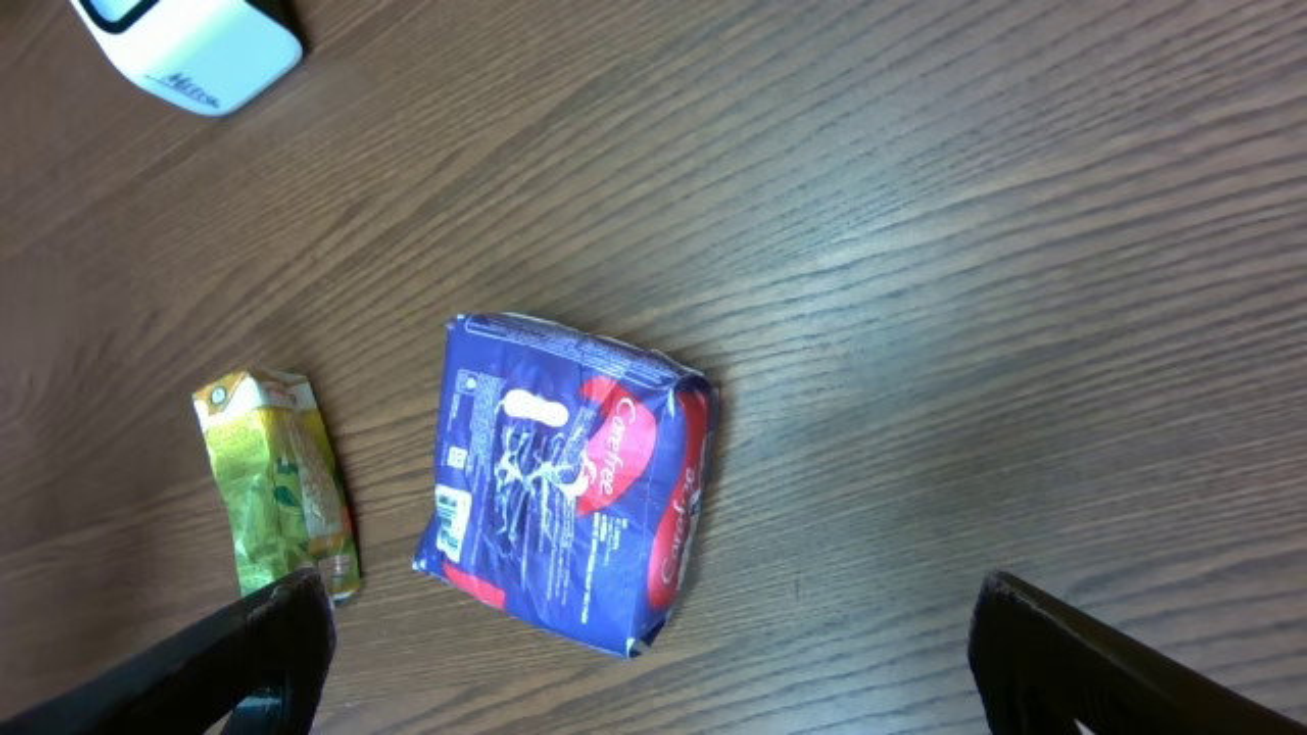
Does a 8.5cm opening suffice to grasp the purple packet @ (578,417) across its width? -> No
